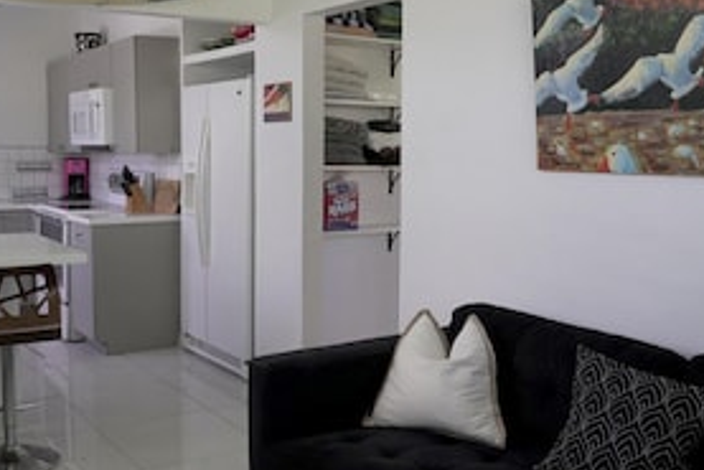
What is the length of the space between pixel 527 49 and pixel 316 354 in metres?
1.37

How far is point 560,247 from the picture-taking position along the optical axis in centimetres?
315

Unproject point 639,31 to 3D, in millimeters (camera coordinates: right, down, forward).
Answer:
(911, -651, 2795)

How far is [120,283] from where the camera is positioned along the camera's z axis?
216 inches

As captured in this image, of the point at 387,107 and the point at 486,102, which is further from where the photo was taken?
the point at 387,107

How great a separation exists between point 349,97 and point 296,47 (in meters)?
0.45

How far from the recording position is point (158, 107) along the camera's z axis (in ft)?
18.8

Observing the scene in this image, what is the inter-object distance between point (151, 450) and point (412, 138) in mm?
1844

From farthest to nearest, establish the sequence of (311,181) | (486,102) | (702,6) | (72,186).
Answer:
(72,186) → (311,181) → (486,102) → (702,6)

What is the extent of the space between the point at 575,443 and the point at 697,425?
331 mm

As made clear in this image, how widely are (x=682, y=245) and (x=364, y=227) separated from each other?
2.32 metres

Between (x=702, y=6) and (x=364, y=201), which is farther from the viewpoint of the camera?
(x=364, y=201)

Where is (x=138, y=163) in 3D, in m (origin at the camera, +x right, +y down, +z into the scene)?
(-1.66, -0.55, 6.49)

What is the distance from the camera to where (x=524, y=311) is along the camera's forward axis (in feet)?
10.8

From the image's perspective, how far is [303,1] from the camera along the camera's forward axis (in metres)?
4.44

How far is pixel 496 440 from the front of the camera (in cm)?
276

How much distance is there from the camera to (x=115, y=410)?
4407mm

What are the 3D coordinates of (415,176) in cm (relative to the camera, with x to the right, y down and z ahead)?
(27, -26, 375)

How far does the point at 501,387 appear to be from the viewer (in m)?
2.96

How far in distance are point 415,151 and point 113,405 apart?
214 cm

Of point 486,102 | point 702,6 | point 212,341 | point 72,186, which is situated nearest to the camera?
point 702,6

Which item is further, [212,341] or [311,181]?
[212,341]

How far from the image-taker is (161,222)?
5.62m
